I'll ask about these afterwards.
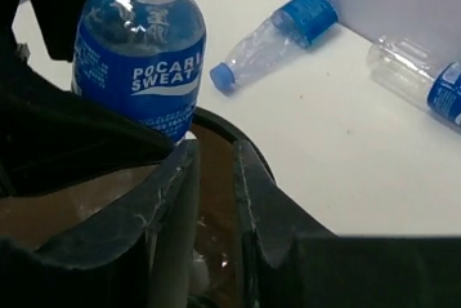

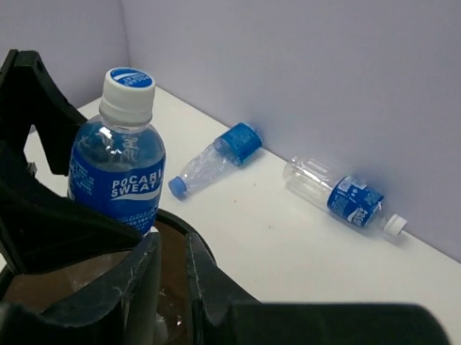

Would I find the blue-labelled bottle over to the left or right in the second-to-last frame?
left
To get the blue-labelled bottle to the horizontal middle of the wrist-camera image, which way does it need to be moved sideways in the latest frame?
right
